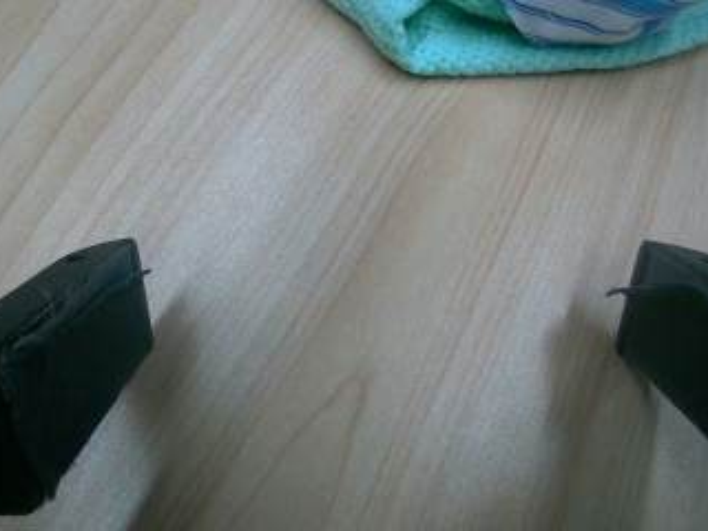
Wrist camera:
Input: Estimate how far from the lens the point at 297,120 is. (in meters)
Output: The depth is 0.117 metres.
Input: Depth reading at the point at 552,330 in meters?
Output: Looks like 0.098 metres.
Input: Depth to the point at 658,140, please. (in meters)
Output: 0.116 metres from the camera.
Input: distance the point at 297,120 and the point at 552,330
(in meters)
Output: approx 0.075 metres
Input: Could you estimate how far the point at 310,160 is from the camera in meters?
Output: Looks like 0.112 metres.
